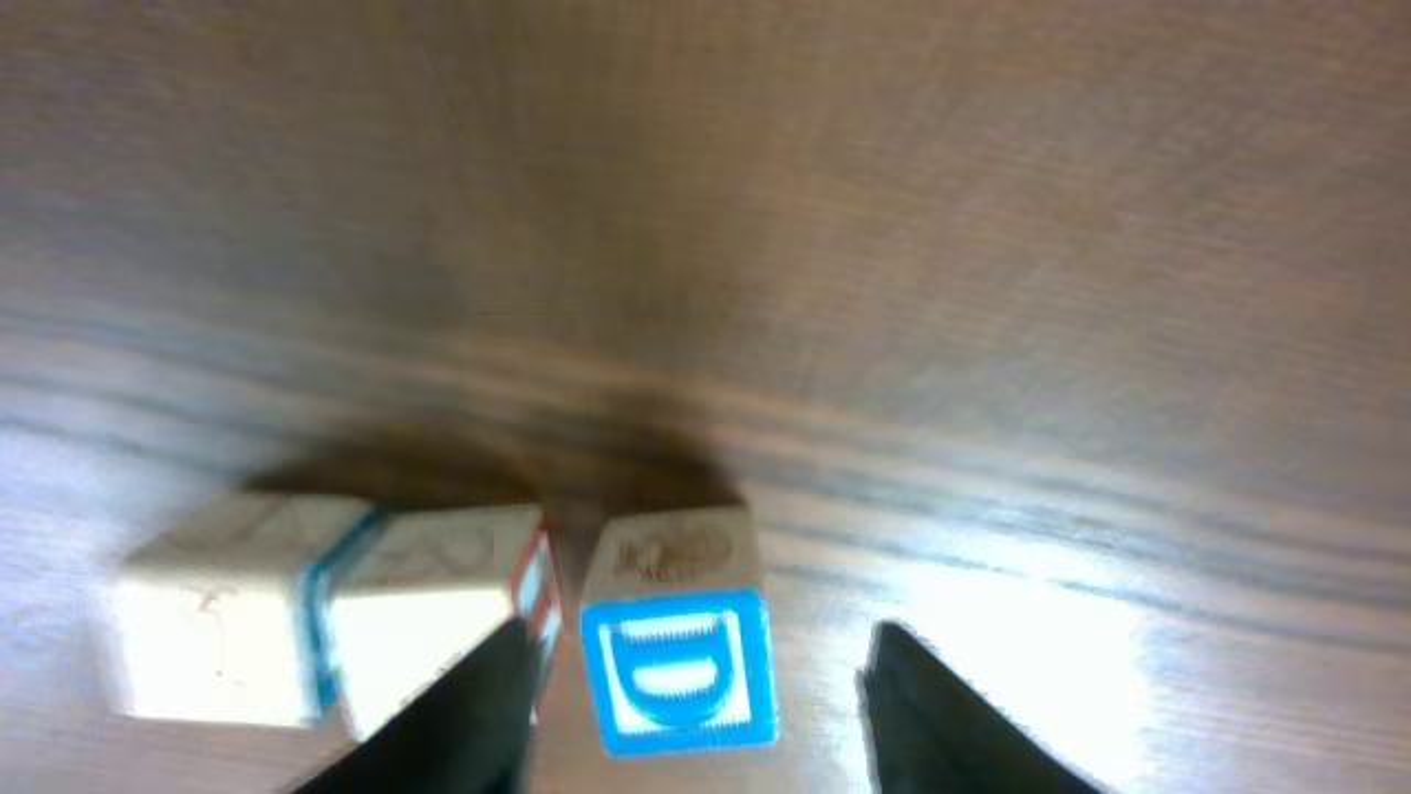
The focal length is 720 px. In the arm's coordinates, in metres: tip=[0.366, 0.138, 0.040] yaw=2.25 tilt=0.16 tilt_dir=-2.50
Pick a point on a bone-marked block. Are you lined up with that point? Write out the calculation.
Bone-marked block: at (673, 618)
Going straight down, the gripper lands at: (698, 586)
Offset right in the picture ≈ -0.003 m
Offset up in the picture ≈ -0.004 m
Picture right, in the arm's axes = (cos(yaw), sin(yaw)) = (cos(2.25), sin(2.25)) = (-0.628, 0.778)
Picture up, in the arm's axes = (-sin(yaw), cos(yaw)) = (-0.778, -0.628)
Move = offset right · picture right + offset up · picture up = -0.003 · (-0.628, 0.778) + (-0.004) · (-0.778, -0.628) = (0.005, 0.000) m
Goal = tip + move = (0.366, 0.138) + (0.005, 0.000) = (0.371, 0.138) m
Distance to move = √(0.005² + 0.000²) = 0.005 m
Lined up (within 0.02 m)? 0.005 < 0.02, so yes
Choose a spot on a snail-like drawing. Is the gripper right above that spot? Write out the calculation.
Snail-like drawing: at (677, 552)
Going straight down, the gripper lands at: (698, 586)
Offset right in the picture ≈ -0.003 m
Offset up in the picture ≈ 0.000 m
Picture right, in the arm's axes = (cos(yaw), sin(yaw)) = (cos(2.25), sin(2.25)) = (-0.628, 0.778)
Picture up, in the arm's axes = (-sin(yaw), cos(yaw)) = (-0.778, -0.628)
Move = offset right · picture right + offset up · picture up = -0.003 · (-0.628, 0.778) + 0.000 · (-0.778, -0.628) = (0.002, -0.002) m
Goal = tip + move = (0.366, 0.138) + (0.002, -0.002) = (0.368, 0.136) m
Distance to move = √(0.002² + (-0.002)²) = 0.003 m
Lined up (within 0.02 m)? 0.003 < 0.02, so yes
